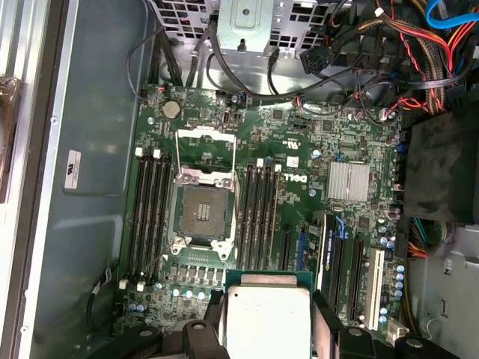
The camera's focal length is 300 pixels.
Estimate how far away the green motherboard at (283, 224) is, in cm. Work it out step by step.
Real size ≈ 30.4 cm
Endpoints: (127, 208), (395, 236)
Size in the image = √((395 - 127)² + (236 - 208)²) = 269 px
Depth = focal length · real size / size in the image = 300 · 30.4 / 269 = 33.9 cm
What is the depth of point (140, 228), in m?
0.337
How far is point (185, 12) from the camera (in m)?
0.306
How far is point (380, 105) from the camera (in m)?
0.343
